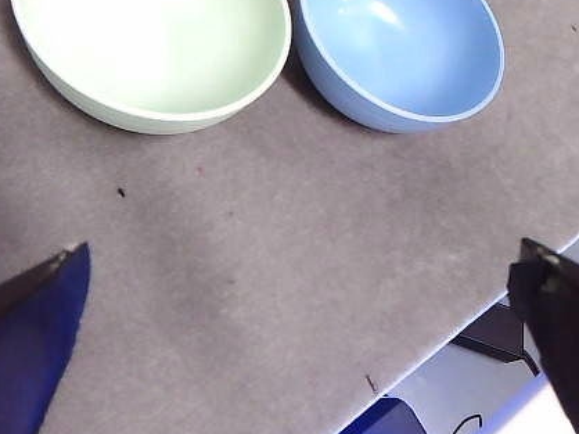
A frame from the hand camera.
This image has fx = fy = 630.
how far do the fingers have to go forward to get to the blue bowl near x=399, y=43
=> Something like 31.0 cm.
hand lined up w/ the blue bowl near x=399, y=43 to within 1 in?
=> No.
